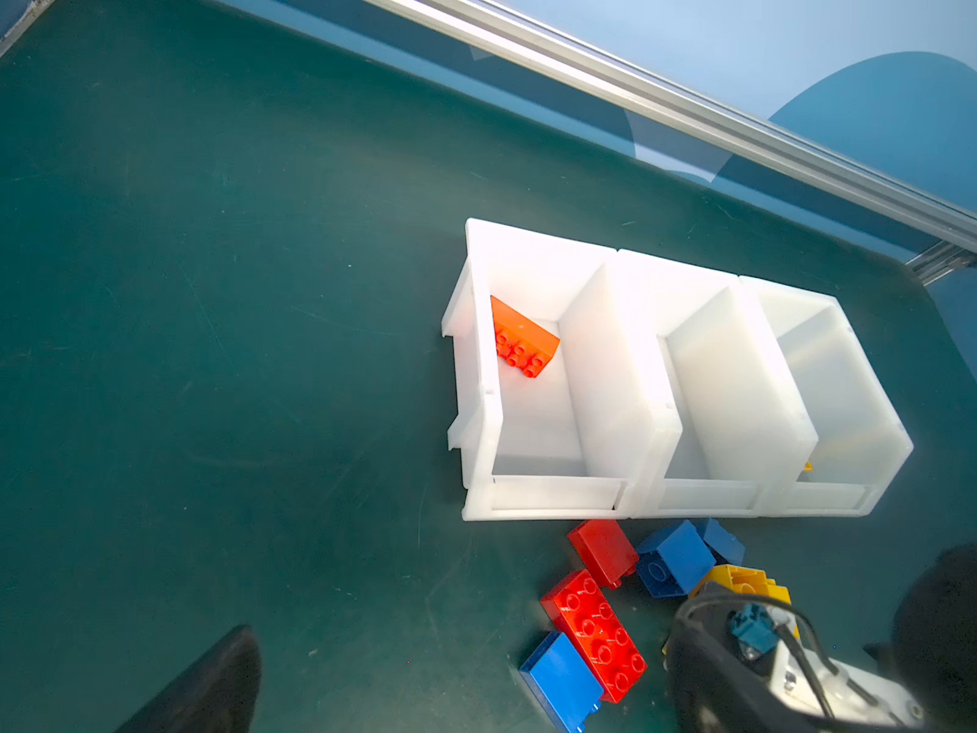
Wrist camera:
Rotate the picture 270 degrees clockwise. Does the blue lego at x=564, y=685 end up above or below the blue brick at x=723, y=543?
Answer: below
If the robot finishes with the blue brick at x=723, y=543 and moves on to the long red lego at x=576, y=606, is its sideways motion in the image to the right or left?
Answer: left
